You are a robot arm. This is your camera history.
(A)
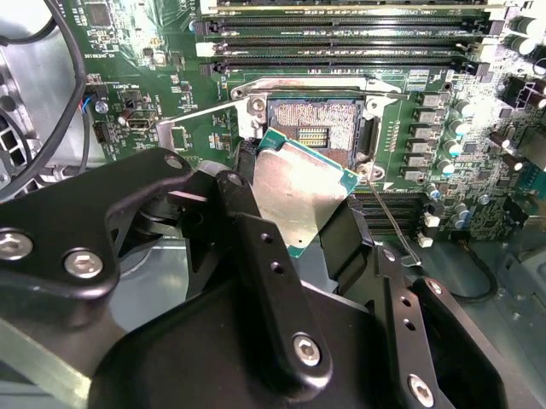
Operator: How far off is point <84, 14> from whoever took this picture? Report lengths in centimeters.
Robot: 18.3
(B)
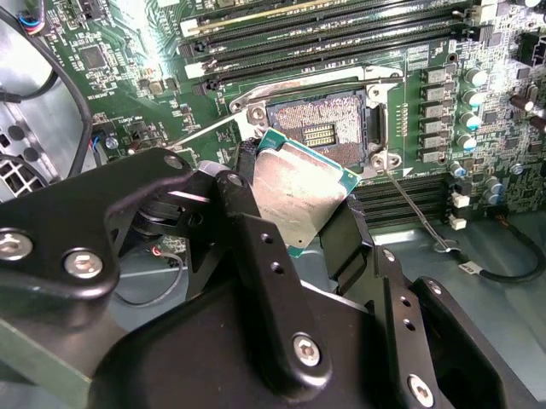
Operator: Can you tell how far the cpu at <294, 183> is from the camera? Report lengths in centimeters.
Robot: 14.6
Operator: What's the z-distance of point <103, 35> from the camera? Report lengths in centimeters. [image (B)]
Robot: 18.5
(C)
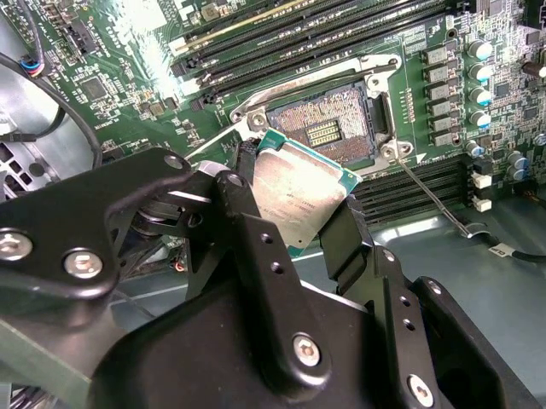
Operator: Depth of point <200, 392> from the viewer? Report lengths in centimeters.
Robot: 5.6
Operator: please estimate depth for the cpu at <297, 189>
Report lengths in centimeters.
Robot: 14.8
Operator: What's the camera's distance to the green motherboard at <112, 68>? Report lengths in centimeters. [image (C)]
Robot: 19.2
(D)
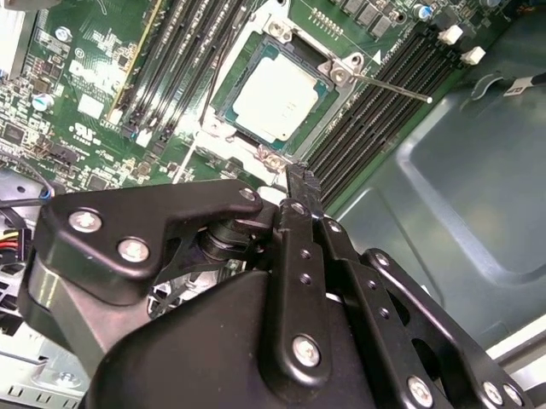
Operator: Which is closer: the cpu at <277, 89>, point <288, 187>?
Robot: point <288, 187>
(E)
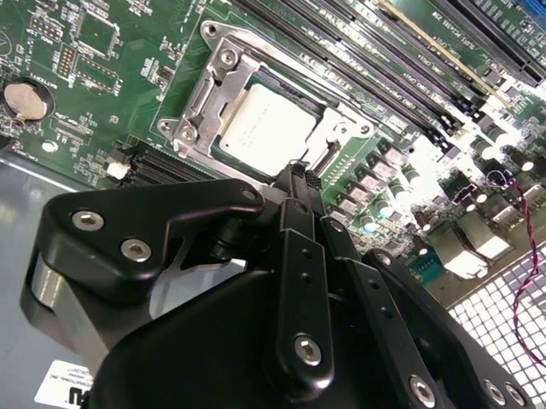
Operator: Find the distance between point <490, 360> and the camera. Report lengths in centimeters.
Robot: 8.9
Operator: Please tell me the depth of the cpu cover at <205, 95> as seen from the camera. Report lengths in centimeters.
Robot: 16.8
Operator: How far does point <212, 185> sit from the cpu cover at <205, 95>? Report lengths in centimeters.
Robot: 8.0
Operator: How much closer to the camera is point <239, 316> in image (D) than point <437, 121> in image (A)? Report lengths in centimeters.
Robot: 13.9
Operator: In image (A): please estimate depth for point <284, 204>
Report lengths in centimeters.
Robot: 15.2
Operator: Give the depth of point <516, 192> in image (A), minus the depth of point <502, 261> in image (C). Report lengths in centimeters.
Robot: 3.4
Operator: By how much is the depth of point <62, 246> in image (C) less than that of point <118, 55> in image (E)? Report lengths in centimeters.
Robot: 9.9
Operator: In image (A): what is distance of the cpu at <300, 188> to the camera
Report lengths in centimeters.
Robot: 14.6
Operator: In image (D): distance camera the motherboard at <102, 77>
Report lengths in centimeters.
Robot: 20.3
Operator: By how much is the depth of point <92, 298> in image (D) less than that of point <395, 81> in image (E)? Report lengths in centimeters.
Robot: 10.3
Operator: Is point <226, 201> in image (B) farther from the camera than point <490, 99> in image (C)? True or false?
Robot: False.
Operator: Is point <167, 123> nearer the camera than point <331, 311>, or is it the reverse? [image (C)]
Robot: point <331, 311>
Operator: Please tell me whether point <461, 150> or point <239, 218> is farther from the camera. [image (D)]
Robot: point <461, 150>
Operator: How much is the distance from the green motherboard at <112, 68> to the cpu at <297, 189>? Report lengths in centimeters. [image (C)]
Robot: 13.2
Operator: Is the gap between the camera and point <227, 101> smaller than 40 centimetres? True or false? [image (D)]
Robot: True.
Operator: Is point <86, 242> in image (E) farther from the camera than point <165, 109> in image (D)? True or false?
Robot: False.
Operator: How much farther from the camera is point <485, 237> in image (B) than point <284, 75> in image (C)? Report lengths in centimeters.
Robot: 5.0
